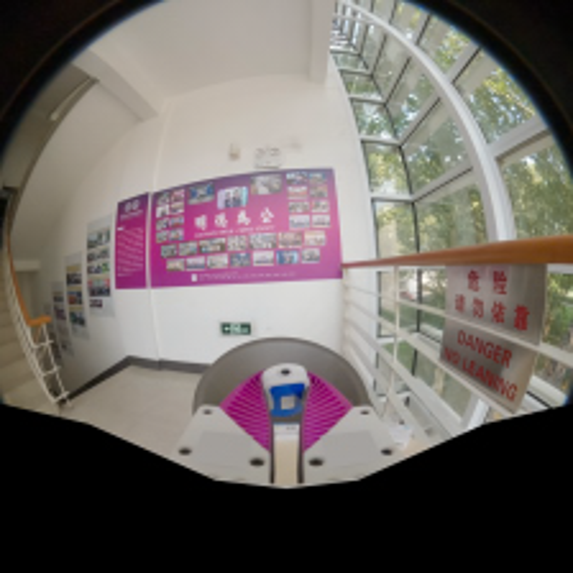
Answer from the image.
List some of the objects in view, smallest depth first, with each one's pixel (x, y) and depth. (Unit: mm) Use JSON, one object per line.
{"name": "glass window", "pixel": [436, 147], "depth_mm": 1532}
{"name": "glass window", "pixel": [451, 216], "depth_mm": 1592}
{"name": "glass window", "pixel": [428, 372], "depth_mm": 2080}
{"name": "glass window", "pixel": [372, 118], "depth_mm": 2171}
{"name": "glass window", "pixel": [384, 164], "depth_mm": 2233}
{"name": "purple photo display board", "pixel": [272, 226], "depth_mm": 2249}
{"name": "white metal railing", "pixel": [374, 303], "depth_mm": 2297}
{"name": "purple photo display board", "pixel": [131, 218], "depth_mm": 2298}
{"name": "green exit sign", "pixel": [228, 328], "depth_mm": 2368}

